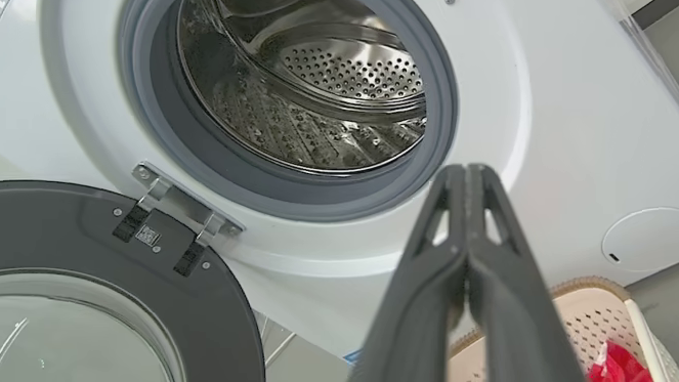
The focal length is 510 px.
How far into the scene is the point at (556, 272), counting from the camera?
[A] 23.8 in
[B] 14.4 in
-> [A]
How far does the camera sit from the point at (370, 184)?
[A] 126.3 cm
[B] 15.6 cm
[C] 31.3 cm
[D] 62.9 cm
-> [D]
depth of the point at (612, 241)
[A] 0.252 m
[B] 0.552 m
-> [B]
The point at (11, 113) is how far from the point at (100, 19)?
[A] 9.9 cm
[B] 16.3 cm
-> [B]
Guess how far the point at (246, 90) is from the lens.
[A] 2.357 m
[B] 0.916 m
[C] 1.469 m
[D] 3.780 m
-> [B]
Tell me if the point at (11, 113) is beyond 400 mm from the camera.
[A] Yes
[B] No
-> [A]
